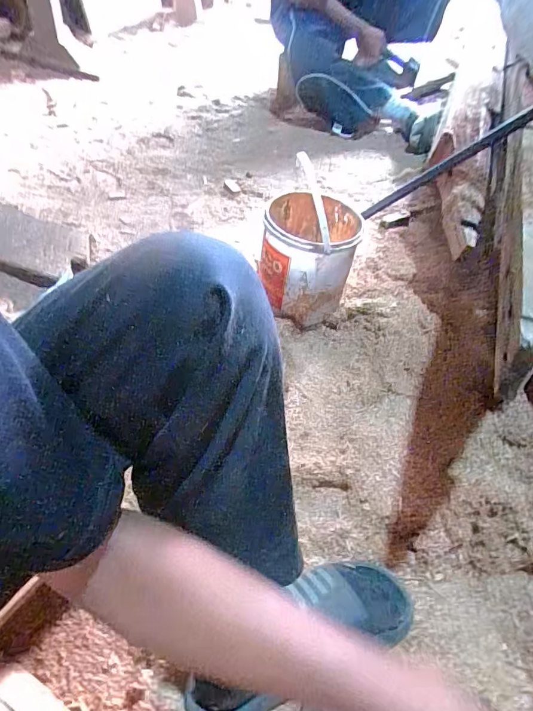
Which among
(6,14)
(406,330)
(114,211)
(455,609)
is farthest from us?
(6,14)

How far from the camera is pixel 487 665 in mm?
505

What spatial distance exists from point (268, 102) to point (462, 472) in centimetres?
163.1

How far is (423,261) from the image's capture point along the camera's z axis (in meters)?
0.96

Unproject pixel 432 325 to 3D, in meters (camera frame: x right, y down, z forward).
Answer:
(0.301, -0.054, 0.785)

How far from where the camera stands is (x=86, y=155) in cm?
131.2

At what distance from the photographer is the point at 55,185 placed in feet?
3.90

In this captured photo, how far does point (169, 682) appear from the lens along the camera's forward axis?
1.631ft

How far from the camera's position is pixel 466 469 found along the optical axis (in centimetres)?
66.0

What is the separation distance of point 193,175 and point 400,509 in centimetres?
108.5

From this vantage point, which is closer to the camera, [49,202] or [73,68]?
[49,202]

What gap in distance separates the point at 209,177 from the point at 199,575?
1196mm

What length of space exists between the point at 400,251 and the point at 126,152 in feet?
3.07

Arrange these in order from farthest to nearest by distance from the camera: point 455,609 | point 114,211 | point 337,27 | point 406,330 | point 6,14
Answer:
point 6,14
point 337,27
point 114,211
point 406,330
point 455,609

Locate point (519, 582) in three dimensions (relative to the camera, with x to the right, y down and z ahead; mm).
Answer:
(334, 300, 569)

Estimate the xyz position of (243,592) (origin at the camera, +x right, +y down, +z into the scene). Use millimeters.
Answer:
(-14, 148, 270)

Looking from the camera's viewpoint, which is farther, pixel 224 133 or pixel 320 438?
pixel 224 133

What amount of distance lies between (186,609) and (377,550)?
39.1 centimetres

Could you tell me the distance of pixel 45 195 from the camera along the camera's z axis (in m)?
1.16

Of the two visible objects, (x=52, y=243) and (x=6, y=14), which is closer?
(x=52, y=243)

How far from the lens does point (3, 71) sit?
1657 millimetres

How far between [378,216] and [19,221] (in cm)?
85.3

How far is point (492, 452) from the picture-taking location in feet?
2.21
